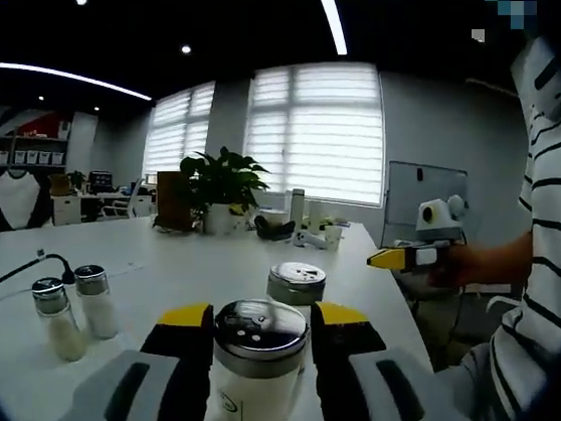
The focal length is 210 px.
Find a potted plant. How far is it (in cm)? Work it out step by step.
Location: (222, 181)
Opposite edges: (189, 199), (259, 179)
Apparent span = √((259 − 189)² + (199 − 179)²) = 73 px
Real span ≈ 30.2 cm
Distance = focal length × real span ÷ apparent span = 210 × 30.2 ÷ 73 = 86.9 cm
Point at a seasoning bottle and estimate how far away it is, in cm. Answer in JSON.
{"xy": [92, 289], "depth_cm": 16.6}
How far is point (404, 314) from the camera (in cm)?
28.9
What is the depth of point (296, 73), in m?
2.31
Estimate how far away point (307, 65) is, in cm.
224.4
